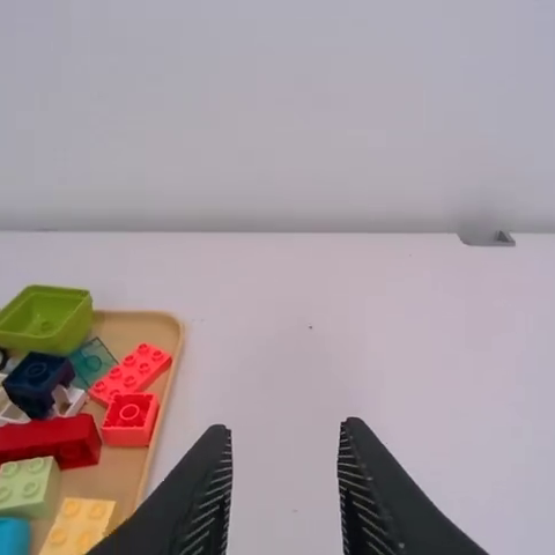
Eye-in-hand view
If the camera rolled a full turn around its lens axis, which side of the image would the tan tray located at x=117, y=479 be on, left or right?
Left

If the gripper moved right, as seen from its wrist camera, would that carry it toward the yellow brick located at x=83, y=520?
No

